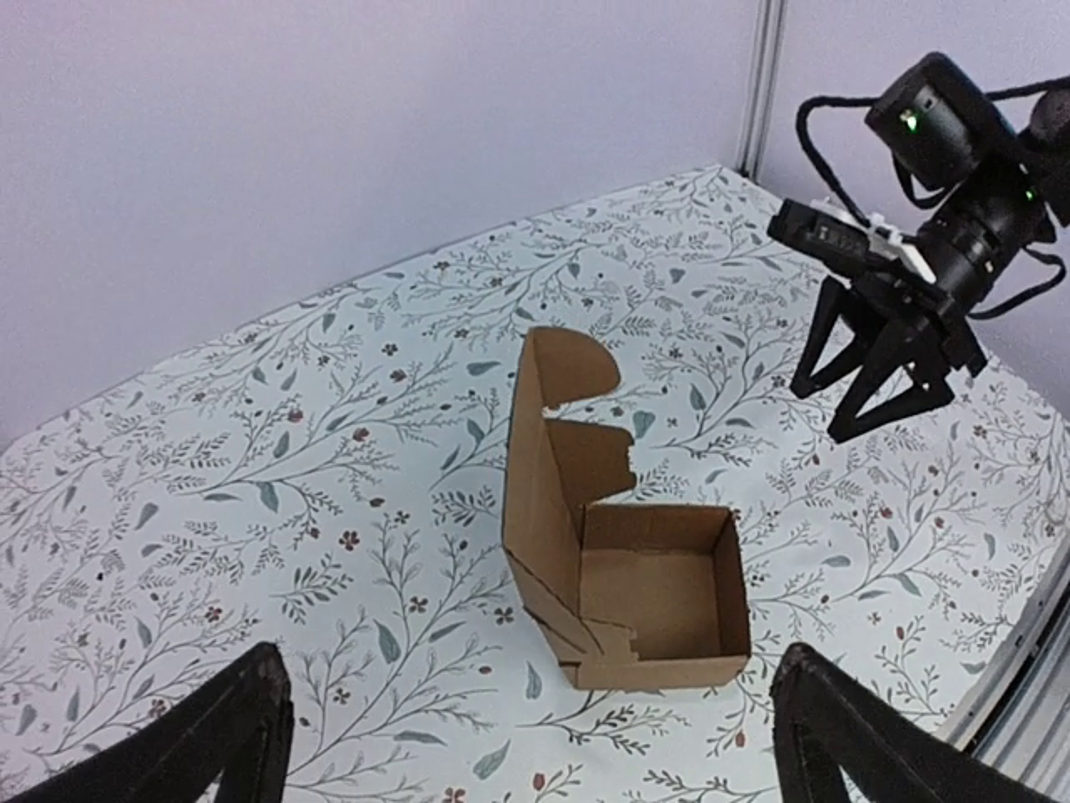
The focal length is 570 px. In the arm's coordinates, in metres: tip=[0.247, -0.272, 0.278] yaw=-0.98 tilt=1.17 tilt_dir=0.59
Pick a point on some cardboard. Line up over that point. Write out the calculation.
Cardboard: at (632, 593)
Where the gripper would land: (536, 783)
Offset right in the picture ≈ 0.070 m
Offset up in the picture ≈ 0.133 m
Picture right, in the arm's axes = (cos(yaw), sin(yaw)) = (cos(-0.98), sin(-0.98)) = (0.557, -0.830)
Picture up, in the arm's axes = (-sin(yaw), cos(yaw)) = (0.830, 0.557)
Move = offset right × picture right + offset up × picture up = 0.070 × (0.557, -0.830) + 0.133 × (0.830, 0.557) = (0.149, 0.016) m
New position = tip + move = (0.247, -0.272) + (0.149, 0.016) = (0.396, -0.256) m
Length of the move = √(0.149² + 0.016²) = 0.150 m
Lined up already (within 0.02 m)? 0.150 ≥ 0.02, so no
